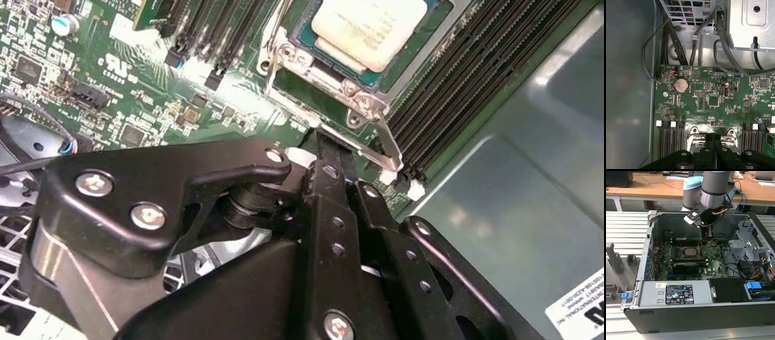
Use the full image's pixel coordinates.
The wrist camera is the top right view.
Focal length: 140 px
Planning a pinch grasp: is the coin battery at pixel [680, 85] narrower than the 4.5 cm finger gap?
yep

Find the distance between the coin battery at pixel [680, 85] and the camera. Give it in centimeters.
20.4 cm

